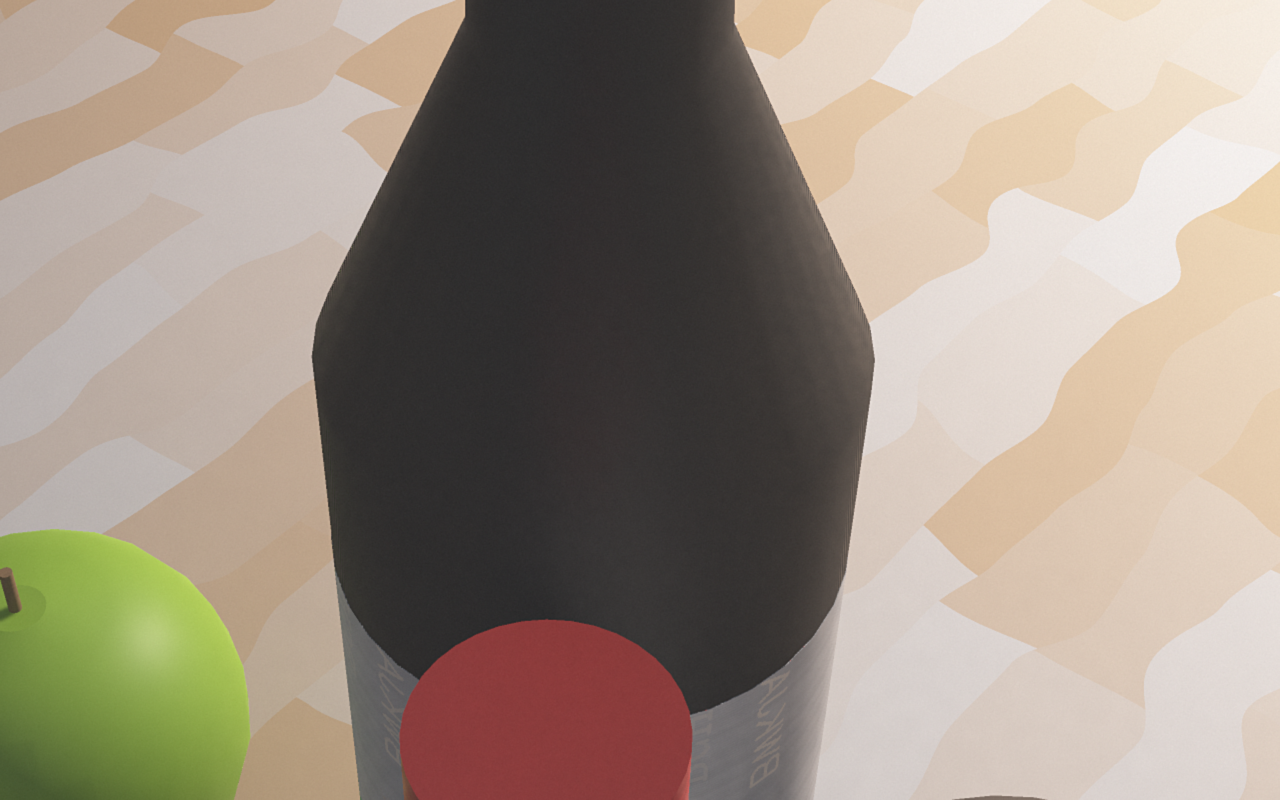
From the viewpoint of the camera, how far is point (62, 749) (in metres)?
0.386

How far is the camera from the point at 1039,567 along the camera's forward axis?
1.669 ft

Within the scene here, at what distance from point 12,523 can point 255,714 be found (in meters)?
0.086

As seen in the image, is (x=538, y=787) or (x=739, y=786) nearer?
(x=538, y=787)

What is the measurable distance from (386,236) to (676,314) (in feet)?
0.129

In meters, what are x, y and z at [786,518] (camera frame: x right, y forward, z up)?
(0.019, 0.271, -0.015)

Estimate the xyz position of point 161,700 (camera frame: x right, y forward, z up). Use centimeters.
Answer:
(-9.0, 39.8, -5.6)

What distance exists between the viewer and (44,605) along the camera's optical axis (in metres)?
0.398

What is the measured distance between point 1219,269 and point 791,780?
31.6cm

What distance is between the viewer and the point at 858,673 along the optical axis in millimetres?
484

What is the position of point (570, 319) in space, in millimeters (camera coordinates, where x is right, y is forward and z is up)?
(-8, 250, 9)

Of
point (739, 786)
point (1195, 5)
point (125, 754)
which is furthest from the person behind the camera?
point (1195, 5)

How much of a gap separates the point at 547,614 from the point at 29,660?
0.519 ft

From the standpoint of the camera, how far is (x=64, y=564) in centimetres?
40.8

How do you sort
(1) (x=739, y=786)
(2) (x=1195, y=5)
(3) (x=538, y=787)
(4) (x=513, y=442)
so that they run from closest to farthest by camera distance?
1. (3) (x=538, y=787)
2. (4) (x=513, y=442)
3. (1) (x=739, y=786)
4. (2) (x=1195, y=5)

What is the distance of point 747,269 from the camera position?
0.255 meters

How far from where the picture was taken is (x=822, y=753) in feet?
1.535

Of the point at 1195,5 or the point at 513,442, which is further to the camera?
the point at 1195,5

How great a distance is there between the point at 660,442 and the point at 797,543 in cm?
3.0

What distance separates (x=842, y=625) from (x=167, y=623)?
163 millimetres

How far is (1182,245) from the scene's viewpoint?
596 millimetres

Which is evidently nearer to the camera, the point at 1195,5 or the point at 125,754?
the point at 125,754

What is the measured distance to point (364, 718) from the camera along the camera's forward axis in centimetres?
31.6
